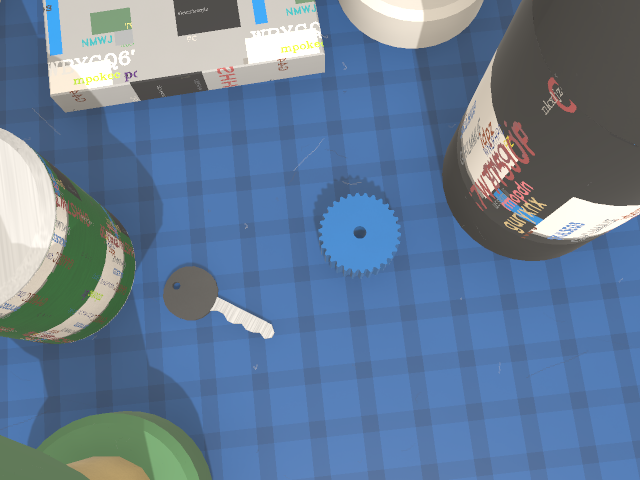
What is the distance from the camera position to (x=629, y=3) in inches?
5.85

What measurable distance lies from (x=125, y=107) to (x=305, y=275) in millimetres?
133

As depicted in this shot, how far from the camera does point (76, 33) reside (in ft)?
1.127

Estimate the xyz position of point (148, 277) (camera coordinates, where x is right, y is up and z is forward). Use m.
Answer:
(-0.087, -0.019, 0.337)

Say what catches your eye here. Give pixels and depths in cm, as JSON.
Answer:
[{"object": "key", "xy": [206, 300], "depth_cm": 33.1}]

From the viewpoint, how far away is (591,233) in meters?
0.279

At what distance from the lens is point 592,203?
0.236 meters

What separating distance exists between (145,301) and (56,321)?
0.202 feet

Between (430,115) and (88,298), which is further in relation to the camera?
(430,115)

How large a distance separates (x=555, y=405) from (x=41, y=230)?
244 mm

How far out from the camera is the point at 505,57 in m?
0.225

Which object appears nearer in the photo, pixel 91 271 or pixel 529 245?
pixel 91 271

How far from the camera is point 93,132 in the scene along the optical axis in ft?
1.163

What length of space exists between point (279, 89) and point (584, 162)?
19.1 cm

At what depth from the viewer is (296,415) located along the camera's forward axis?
32.2cm

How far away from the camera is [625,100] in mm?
172

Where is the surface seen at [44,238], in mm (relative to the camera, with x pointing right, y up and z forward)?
(-96, 1, 231)

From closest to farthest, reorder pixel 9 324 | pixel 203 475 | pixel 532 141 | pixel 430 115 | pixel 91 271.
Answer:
pixel 532 141
pixel 9 324
pixel 91 271
pixel 203 475
pixel 430 115
